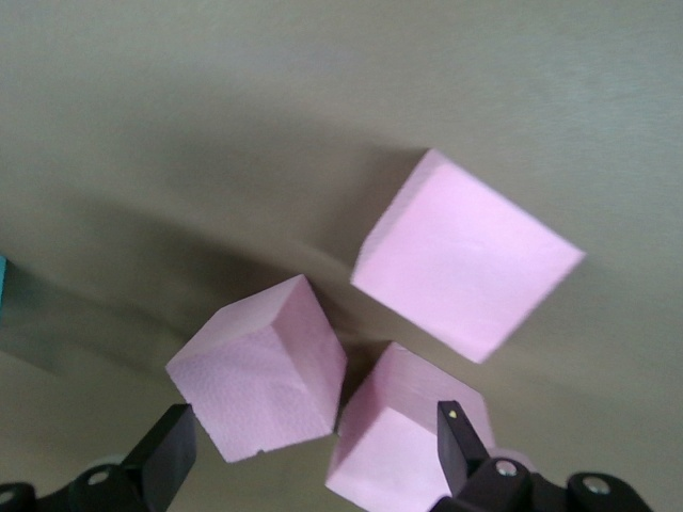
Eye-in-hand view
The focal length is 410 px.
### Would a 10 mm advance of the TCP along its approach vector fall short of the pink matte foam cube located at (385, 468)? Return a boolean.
true

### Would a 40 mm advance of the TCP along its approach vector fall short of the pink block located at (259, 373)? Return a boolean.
false

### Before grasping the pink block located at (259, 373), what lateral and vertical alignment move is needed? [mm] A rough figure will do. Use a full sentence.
Lining the jaws up with the pink block located at (259, 373) requires a translation of 25 mm left and 8 mm up.

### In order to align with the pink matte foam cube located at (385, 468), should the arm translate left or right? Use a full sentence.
Horizontally, the pink matte foam cube located at (385, 468) is offset from the gripper to the right.

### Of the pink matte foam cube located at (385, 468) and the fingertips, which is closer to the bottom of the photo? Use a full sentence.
The pink matte foam cube located at (385, 468) is closer to the bottom edge than the fingertips.

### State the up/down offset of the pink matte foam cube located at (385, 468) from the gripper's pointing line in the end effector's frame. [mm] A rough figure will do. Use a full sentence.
In the gripper frame, the vertical correction needed to align with the pink matte foam cube located at (385, 468) is 40 mm down.

